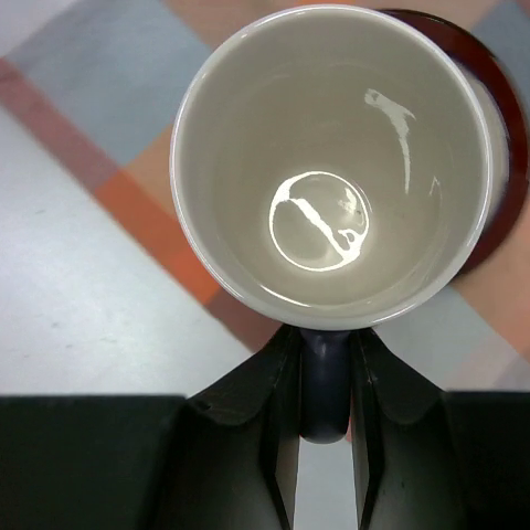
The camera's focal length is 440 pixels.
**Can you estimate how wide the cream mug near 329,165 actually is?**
8 centimetres

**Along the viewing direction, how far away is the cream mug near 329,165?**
15 centimetres

